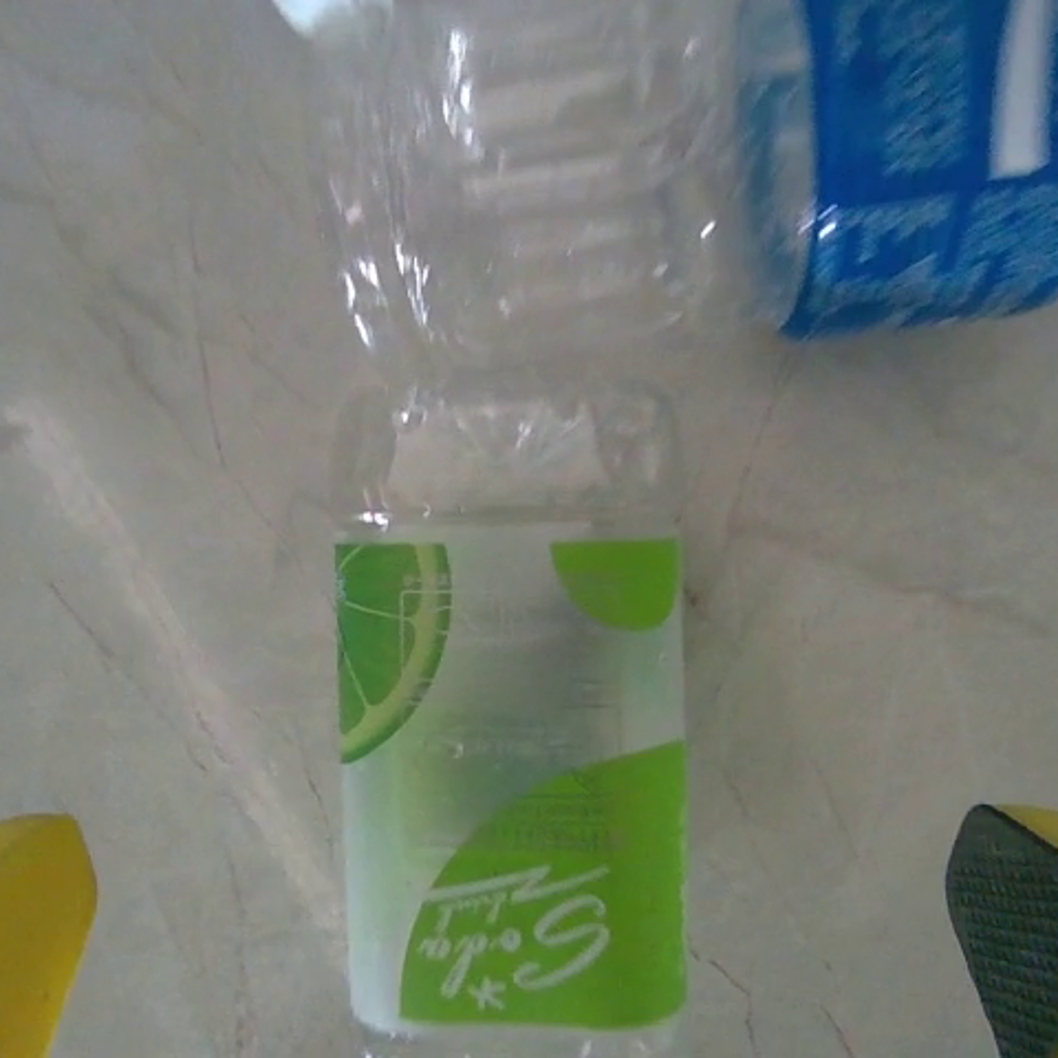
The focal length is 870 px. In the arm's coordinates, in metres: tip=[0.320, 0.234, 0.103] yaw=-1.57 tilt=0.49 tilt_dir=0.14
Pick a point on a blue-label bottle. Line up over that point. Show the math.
Blue-label bottle: pixel (959, 155)
Going straight down, the gripper lands at: (536, 781)
Gap right in the picture ≈ 0.058 m
Gap up in the picture ≈ 0.085 m
Picture right, in the arm's axes = (cos(yaw), sin(yaw)) = (cos(-1.57), sin(-1.57)) = (0.001, -1.000)
Picture up, in the arm's axes = (-sin(yaw), cos(yaw)) = (1.000, 0.001)
Move = gap right * picture right + gap up * picture up = 0.058 * (0.001, -1.000) + 0.085 * (1.000, 0.001) = (0.085, -0.058) m
Goal = tip + move = (0.320, 0.234) + (0.085, -0.058) = (0.405, 0.176) m
Length of the move = sqrt(0.085^2 + (-0.058)^2) = 0.103 m
Already lined up (within 0.02 m)? 0.103 >= 0.02, so no
